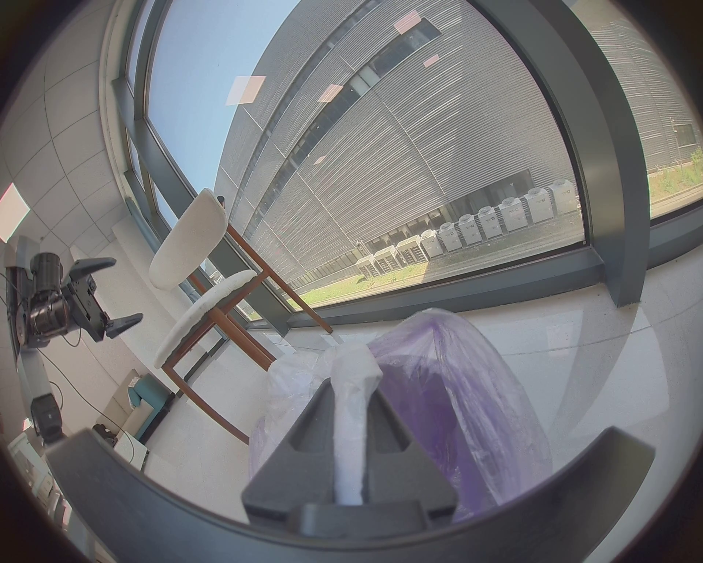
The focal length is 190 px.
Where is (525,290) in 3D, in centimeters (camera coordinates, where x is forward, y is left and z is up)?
(31.8, -37.8, -1.8)

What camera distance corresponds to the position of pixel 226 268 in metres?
0.98

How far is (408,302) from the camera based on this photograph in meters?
0.55

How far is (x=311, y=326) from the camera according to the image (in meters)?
0.99

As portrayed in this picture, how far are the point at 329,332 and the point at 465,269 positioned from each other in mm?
590

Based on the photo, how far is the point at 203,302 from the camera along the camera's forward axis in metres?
0.32

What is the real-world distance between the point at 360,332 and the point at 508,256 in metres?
0.52

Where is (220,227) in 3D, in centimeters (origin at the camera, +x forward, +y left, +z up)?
(56.1, 44.4, 18.5)

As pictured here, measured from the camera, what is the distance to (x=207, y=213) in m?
0.51

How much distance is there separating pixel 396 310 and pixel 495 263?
12.14 inches

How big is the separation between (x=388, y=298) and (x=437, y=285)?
0.597ft

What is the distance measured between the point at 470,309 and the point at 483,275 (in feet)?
0.30

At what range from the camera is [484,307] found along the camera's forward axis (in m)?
0.40

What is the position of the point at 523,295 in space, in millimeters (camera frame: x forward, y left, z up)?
(325, -380, -30)

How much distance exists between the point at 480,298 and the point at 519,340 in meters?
0.14

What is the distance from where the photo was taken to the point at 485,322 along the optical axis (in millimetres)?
374

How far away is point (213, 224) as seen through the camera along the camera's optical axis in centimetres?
54.5

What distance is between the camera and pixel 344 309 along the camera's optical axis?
2.573 feet
